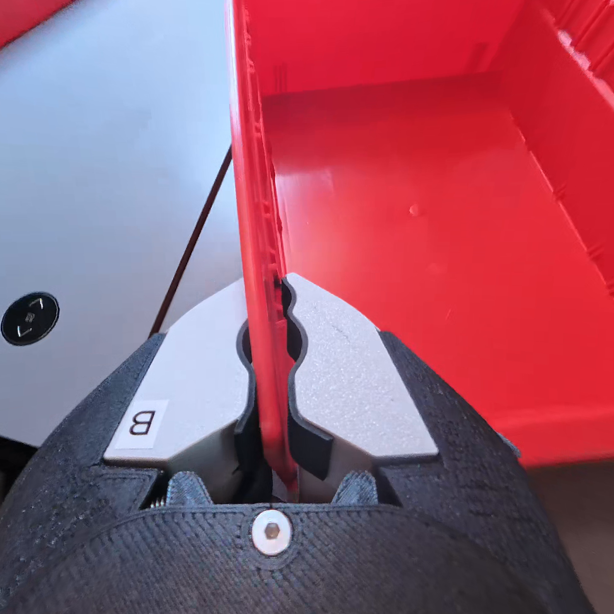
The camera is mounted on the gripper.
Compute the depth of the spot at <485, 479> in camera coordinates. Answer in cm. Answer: 6.5 centimeters.
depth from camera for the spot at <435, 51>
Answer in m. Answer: 0.255 meters.
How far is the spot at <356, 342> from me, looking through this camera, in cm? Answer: 10.3 centimeters.
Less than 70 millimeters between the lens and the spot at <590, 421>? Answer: Nope.
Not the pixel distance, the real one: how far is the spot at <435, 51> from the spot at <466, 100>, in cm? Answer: 4.3 centimeters.
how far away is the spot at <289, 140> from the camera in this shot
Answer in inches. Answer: 9.6 inches.
